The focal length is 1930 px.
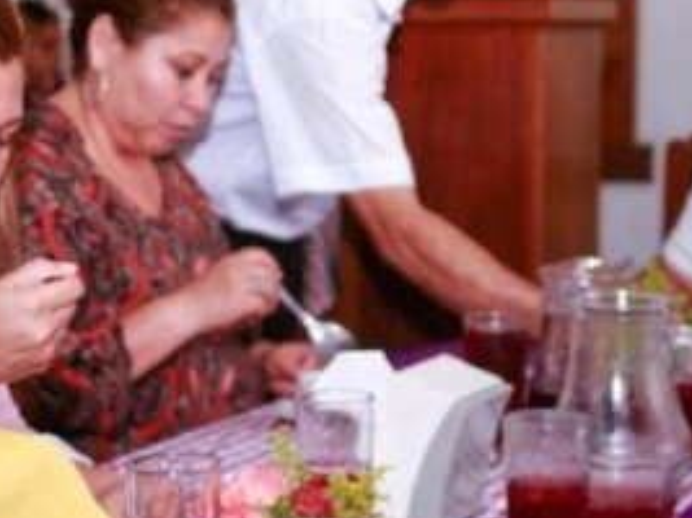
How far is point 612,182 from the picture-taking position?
22.7ft

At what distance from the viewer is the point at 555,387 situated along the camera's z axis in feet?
8.39

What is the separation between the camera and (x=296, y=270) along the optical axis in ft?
12.8

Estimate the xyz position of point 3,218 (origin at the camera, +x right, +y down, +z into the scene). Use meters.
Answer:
(-0.42, -0.05, 2.34)

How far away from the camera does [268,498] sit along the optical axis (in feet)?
5.91

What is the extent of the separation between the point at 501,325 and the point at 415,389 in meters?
0.55

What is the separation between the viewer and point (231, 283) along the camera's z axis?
2772mm

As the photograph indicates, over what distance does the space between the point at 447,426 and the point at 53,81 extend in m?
4.00

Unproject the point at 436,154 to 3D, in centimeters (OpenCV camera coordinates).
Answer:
(20, -23, 428)

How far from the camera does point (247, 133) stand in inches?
147

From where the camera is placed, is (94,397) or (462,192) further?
(462,192)

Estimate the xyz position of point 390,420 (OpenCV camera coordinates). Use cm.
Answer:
(5, 18, 211)

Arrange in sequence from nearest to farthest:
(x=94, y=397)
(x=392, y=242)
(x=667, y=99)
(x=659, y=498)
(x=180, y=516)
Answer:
(x=180, y=516) < (x=659, y=498) < (x=94, y=397) < (x=392, y=242) < (x=667, y=99)

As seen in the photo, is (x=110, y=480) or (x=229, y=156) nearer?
(x=110, y=480)

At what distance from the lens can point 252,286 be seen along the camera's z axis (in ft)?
9.11

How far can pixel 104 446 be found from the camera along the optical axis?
266 cm

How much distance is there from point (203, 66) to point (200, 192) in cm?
25

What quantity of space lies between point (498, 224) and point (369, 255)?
0.96 feet

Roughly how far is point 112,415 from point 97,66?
608 millimetres

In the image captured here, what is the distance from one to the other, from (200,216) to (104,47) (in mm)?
312

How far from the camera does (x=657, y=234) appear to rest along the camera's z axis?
6938 millimetres

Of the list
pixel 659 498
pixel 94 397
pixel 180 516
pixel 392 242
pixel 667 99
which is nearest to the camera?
pixel 180 516
